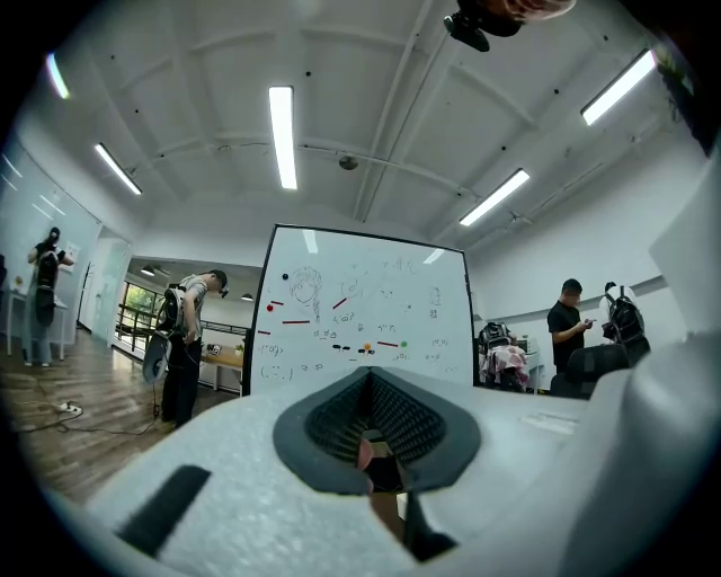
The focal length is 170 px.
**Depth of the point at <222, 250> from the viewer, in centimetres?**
268.5 centimetres

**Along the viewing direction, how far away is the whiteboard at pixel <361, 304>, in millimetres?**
858 millimetres

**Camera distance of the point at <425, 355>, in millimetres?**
841 millimetres

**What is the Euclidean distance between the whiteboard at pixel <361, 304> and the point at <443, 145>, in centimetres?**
254.3 centimetres

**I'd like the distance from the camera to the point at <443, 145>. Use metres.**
1.848 metres

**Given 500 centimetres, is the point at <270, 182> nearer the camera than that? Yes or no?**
yes

